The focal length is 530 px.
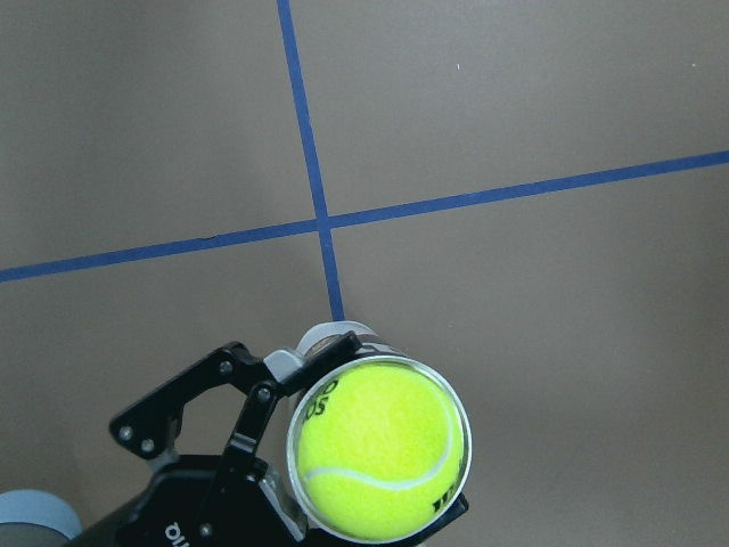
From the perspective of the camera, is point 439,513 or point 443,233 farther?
point 443,233

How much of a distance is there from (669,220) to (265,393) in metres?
0.374

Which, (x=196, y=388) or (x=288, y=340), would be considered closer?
(x=196, y=388)

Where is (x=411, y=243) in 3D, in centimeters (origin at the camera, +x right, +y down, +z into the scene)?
(3.9, -2.3, 43.1)

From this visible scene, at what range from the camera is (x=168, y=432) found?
0.708 feet

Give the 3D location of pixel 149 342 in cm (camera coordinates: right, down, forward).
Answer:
(-17.6, 5.8, 42.9)

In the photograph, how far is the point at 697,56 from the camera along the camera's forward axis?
43.4 cm

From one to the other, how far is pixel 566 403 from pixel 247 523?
0.305 m

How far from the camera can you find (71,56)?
1.418 ft

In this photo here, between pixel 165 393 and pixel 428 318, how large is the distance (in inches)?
10.01

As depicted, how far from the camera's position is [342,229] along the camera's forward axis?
43.1 cm

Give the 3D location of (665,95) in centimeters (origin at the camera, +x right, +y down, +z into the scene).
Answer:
(24.9, -14.6, 43.4)

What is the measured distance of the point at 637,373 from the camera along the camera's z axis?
43.0 cm

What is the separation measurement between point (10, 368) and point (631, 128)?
547 millimetres

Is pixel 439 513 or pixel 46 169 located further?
pixel 46 169

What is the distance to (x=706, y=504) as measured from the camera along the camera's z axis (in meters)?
0.429

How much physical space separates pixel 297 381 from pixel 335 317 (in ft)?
0.674

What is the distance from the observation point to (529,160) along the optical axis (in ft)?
1.418

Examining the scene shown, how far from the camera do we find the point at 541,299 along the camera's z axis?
0.431 meters

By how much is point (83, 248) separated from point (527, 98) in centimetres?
38.5

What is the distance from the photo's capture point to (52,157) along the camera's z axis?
431mm
